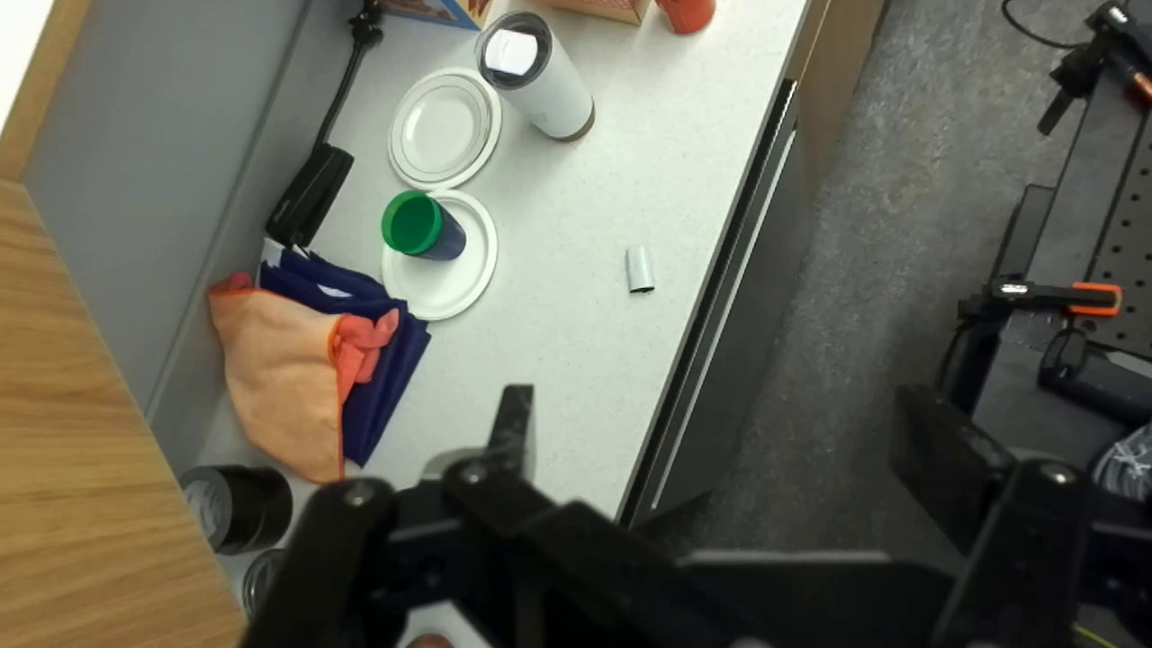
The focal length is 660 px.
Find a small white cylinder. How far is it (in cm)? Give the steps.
Location: (638, 268)
Edge pixels: (636, 245), (642, 293)
Span in pixels = sqrt((642 - 636)^2 + (293 - 245)^2) = 48 px
Physical span ≈ 5.5 cm
Distance = focal length * physical span / span in pixels = 660 * 5.5 / 48 = 75.6 cm
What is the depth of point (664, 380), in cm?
72.7
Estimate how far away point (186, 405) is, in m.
0.898
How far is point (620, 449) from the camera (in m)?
0.732
